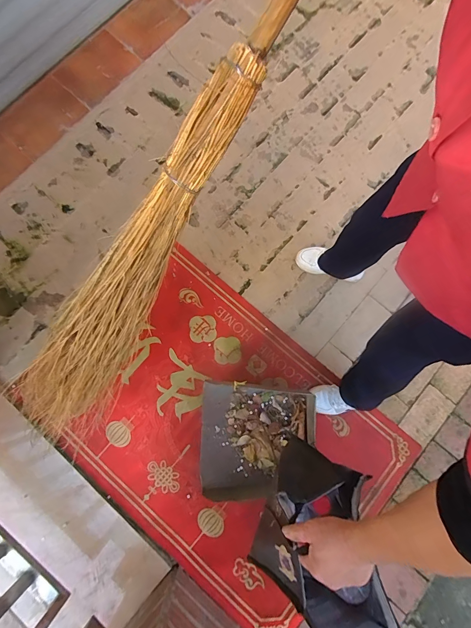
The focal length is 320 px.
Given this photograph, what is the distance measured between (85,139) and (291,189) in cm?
84.6

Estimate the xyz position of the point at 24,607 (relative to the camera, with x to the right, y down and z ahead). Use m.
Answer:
(-0.667, 0.924, 1.013)

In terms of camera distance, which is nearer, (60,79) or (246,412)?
(246,412)

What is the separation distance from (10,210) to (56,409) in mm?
863

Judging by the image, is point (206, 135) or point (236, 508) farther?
point (236, 508)

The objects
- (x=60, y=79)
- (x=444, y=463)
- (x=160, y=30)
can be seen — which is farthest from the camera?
(x=160, y=30)

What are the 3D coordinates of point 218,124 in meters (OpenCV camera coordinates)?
(-0.024, -0.270, 0.450)

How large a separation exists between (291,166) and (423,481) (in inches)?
47.83

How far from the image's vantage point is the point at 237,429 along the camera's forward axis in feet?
3.36

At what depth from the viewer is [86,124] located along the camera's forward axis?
4.154 feet

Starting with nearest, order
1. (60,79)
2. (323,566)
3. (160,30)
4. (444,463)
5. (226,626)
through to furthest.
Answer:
1. (323,566)
2. (226,626)
3. (444,463)
4. (60,79)
5. (160,30)

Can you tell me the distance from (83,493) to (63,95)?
4.957ft

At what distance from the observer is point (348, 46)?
1420 mm

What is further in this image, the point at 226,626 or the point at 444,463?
the point at 444,463

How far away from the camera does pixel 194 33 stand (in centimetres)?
140.6

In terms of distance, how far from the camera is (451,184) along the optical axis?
24.3cm

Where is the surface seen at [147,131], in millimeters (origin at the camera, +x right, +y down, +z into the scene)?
(-361, -751, 1290)

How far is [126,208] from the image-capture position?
1.24 metres

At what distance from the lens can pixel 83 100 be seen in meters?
1.26

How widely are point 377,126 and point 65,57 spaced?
4.324 feet

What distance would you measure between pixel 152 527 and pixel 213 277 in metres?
0.87

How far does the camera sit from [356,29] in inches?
56.42

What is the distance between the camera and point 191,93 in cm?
135.6
